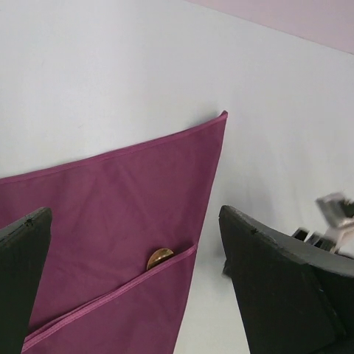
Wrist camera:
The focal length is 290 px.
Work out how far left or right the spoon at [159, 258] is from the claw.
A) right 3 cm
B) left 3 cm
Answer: A
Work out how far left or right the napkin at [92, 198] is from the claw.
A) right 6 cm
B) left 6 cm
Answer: B
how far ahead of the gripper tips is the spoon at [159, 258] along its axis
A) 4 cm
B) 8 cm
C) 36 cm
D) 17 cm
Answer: B
